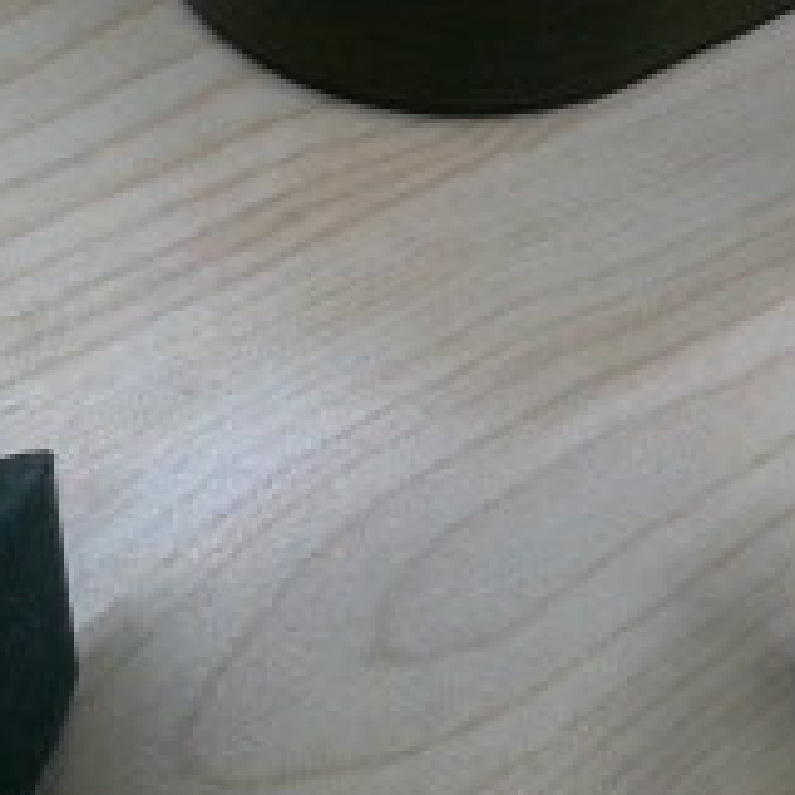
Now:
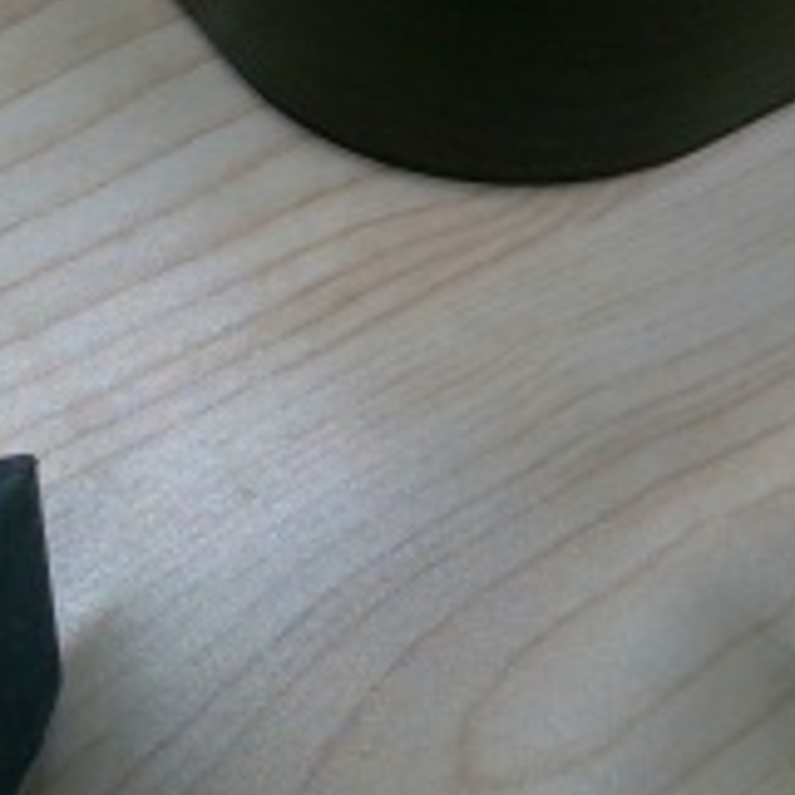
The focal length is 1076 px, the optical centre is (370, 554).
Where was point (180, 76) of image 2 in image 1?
[140, 14]
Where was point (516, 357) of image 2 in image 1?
[449, 272]
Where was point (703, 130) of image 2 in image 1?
[634, 63]
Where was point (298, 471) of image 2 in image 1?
[238, 373]
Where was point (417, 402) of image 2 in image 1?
[353, 311]
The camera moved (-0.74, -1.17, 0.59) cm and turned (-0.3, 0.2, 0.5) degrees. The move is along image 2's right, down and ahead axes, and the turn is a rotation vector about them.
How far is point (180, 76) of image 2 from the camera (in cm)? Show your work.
Match in image 1: (140, 14)
Lens distortion: small
Corrected for the turn = (140, 14) rotated by (0.3, -0.2, -0.5) degrees = (131, 9)
Shift in y = 9 - 76 = -67 px
Pixels from centre = 9 - 554 = -545 px
Depth = (focal length * move down - pixels from centre * move ahead) / shift = (1076 * (-1.17) - (-545) * 0.59) / (-67) = (-1258.92 - (-321.55)) / (-67) = -937.37 / (-67) = 14.0 cm
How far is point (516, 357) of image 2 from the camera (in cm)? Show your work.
Match in image 1: (449, 272)
Lens distortion: small
Corrected for the turn = (449, 272) rotated by (0.3, -0.2, -0.5) degrees = (443, 265)
Shift in y = 265 - 357 = -92 px
Pixels from centre = 265 - 554 = -289 px
Depth = (focal length * move down - pixels from centre * move ahead) / shift = (1076 * (-1.17) - (-289) * 0.59) / (-92) = (-1258.92 - (-170.51)) / (-92) = -1088.41 / (-92) = 11.8 cm
